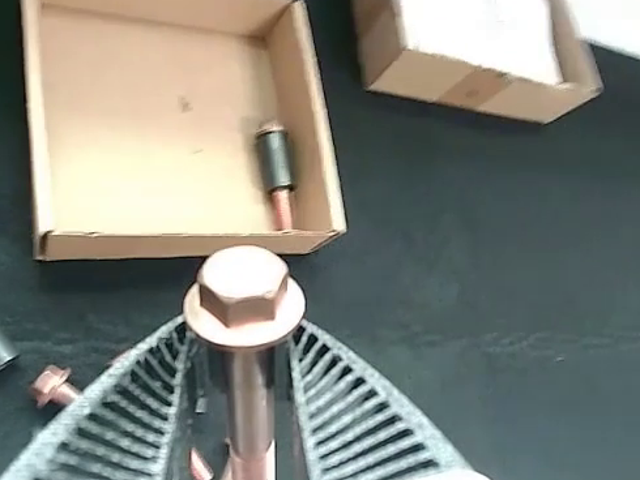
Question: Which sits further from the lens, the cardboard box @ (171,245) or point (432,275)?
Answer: point (432,275)

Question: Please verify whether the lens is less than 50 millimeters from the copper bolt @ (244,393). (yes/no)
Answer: no

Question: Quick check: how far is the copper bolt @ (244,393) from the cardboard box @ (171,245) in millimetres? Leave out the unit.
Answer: 174

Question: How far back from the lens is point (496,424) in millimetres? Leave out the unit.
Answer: 386

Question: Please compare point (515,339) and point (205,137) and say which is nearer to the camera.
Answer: point (205,137)

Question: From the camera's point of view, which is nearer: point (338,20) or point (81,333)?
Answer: point (81,333)

